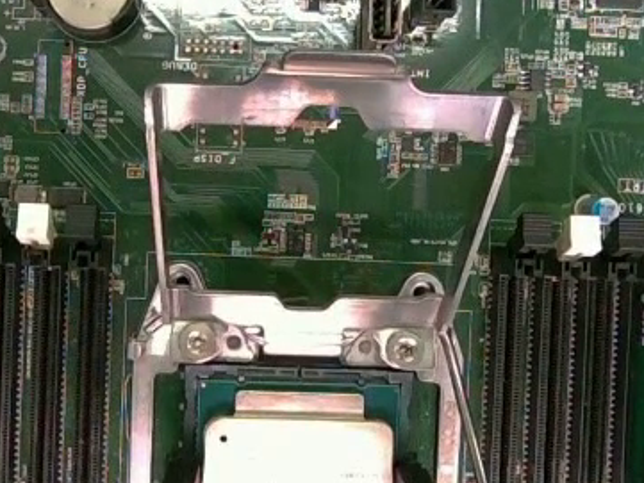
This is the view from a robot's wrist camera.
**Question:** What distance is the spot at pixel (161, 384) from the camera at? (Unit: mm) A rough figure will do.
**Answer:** 162mm

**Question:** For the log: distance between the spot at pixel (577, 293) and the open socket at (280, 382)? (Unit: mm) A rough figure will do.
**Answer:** 71mm

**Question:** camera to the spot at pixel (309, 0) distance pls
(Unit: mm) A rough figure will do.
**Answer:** 167mm

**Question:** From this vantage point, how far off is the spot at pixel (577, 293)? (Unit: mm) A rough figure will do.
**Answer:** 168mm

